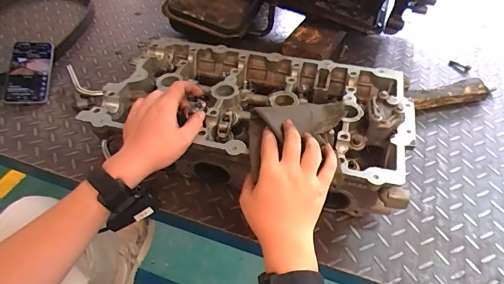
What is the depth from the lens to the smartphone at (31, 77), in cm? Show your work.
Edge pixels: (28, 41), (28, 104)
Actual span across the line of sight ≈ 12.9 cm
Span in the image = 104 - 41 = 63 px
Focal length ≈ 360 px
Distance from the camera = focal length × actual span / span in the image = 360 × 12.9 / 63 = 73.7 cm
